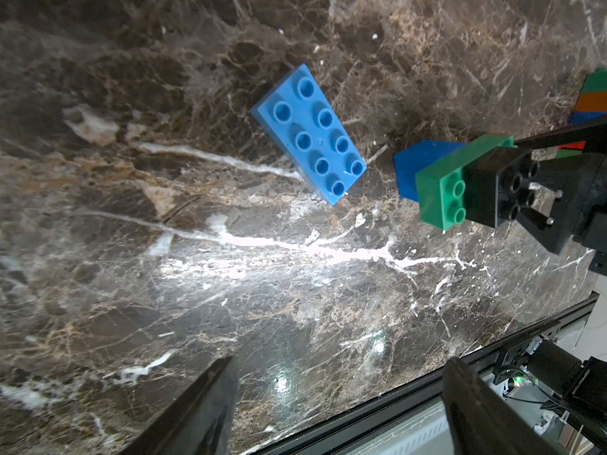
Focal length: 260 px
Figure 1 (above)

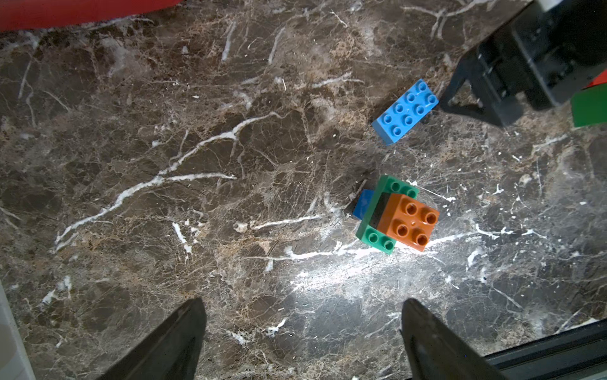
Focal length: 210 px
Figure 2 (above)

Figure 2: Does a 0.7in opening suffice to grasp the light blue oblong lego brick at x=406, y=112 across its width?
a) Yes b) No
b
